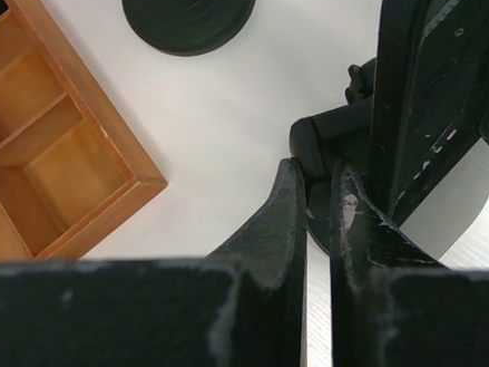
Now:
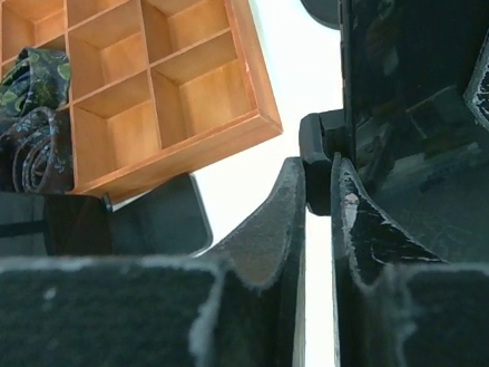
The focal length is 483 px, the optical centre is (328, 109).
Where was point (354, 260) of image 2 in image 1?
on the gripper
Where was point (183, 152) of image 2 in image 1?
[64, 248]
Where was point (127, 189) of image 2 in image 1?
hidden
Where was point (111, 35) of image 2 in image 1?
out of view
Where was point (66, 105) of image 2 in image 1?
out of view
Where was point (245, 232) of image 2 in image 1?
on the gripper
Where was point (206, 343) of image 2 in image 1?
on the gripper
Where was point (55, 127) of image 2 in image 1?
out of view
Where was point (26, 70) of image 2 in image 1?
out of view
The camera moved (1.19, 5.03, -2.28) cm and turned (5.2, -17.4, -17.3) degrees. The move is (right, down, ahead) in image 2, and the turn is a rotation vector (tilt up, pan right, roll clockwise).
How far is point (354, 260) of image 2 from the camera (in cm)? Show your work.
Match in image 1: it moves with the camera, so can't triangulate
Depth by eye ≈ 7.4 cm
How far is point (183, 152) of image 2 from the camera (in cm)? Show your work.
Match in image 1: (64, 248)
Lens distortion: small
With the camera's turn undone = (64, 248) rotated by (-5.2, 17.4, 17.3) degrees = (195, 220)
Shift in y = 220 - 152 = 68 px
Pixels from centre = 220 - 109 = 111 px
Depth = (focal length * move down - pixels from centre * move ahead) / shift = (483 * 5.03 - 111 * (-2.28)) / 68 = (2429.49 - (-253.08)) / 68 = 2682.57 / 68 = 39.4 cm
